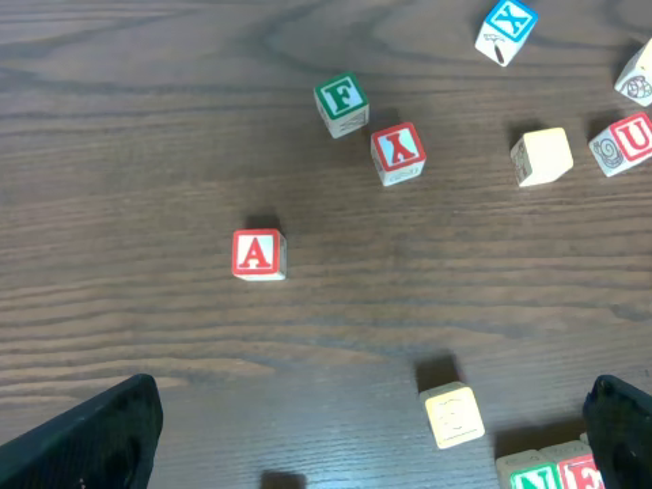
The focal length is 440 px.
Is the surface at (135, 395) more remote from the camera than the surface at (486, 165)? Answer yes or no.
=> No
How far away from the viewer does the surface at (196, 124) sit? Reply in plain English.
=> 35.1 cm from the camera.
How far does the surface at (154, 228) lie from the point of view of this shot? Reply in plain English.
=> Around 33.7 cm.
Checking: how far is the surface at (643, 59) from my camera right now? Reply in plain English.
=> The surface at (643, 59) sits about 29.8 cm away.
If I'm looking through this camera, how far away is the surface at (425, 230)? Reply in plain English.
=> I'd estimate 31.9 cm.
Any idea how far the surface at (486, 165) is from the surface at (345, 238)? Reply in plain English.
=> About 12.1 cm.
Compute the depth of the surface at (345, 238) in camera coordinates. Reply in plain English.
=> I'd say 32.3 cm.
